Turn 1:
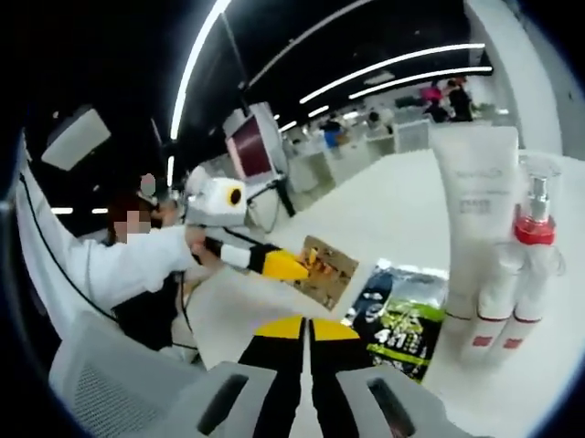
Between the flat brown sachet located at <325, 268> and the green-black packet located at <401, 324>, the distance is 109 mm.
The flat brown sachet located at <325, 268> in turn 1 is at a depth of 196 mm.
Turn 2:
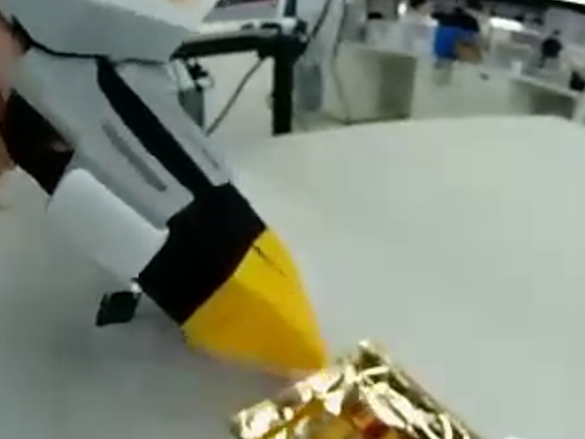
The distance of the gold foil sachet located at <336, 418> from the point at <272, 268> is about 56 mm.
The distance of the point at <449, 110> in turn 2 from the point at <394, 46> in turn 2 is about 870 mm.
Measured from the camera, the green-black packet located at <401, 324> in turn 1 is 173 mm away.
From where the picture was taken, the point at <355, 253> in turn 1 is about 329 mm away.
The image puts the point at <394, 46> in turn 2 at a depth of 2863 mm.
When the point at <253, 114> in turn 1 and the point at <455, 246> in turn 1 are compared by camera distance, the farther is the point at <253, 114> in turn 1.
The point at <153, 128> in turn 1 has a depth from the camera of 900 mm.
